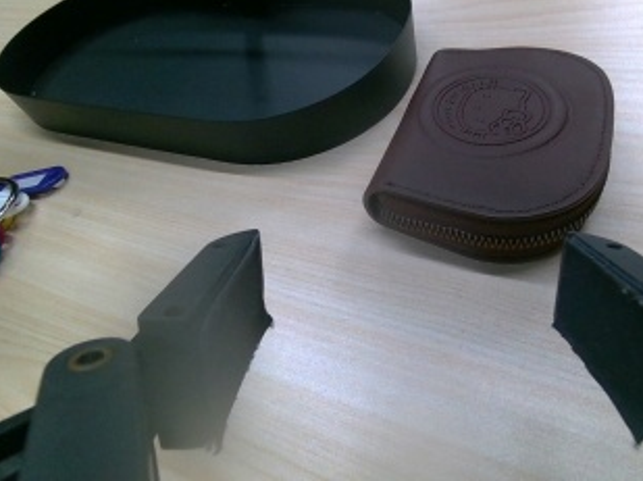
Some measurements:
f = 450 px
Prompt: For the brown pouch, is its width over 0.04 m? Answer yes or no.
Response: yes

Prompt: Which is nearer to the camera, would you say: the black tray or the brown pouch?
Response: the brown pouch

